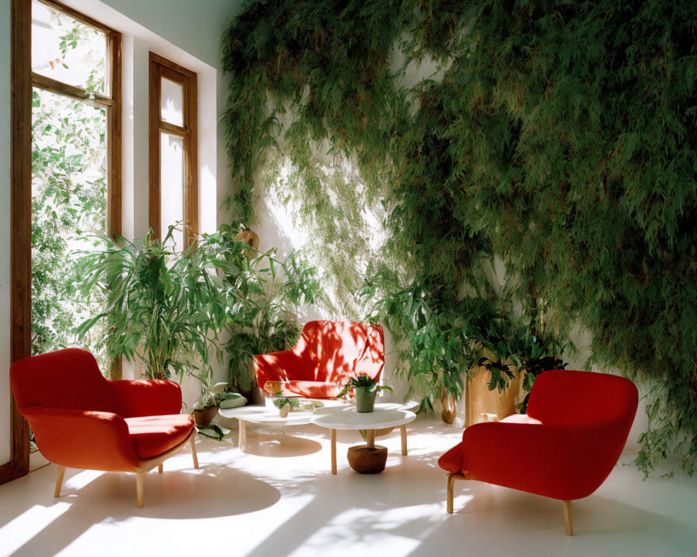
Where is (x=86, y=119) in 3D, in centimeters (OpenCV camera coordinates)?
(-202, -123, 462)

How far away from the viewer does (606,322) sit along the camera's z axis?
4.16 meters

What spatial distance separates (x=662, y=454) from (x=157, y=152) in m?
4.63

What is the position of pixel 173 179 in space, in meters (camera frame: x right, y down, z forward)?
(-1.64, -0.92, 5.63)

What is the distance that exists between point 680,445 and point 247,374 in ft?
12.0

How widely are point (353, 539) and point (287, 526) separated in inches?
14.1

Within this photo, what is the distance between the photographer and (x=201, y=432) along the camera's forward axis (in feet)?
15.9

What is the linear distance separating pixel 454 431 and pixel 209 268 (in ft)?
8.36

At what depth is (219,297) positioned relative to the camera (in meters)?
4.85

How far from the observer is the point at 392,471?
157 inches

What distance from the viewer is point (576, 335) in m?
4.66

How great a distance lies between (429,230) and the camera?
5156 millimetres

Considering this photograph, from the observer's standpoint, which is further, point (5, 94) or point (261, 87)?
point (261, 87)

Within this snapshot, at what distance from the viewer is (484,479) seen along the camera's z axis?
3.17 m

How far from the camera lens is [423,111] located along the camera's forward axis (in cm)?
508

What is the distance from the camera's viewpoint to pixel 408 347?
17.7 feet

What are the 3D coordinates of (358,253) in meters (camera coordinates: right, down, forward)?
(0.09, -0.23, 5.59)

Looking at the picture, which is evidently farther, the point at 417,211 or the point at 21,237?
the point at 417,211

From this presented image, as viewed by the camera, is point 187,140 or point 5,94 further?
point 187,140

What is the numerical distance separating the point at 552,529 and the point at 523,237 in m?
2.25

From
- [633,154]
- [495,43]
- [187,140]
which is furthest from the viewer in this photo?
[187,140]

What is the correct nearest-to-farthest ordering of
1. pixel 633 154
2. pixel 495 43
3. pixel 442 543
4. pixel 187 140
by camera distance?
pixel 442 543
pixel 633 154
pixel 495 43
pixel 187 140

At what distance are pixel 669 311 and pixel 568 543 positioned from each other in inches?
66.9
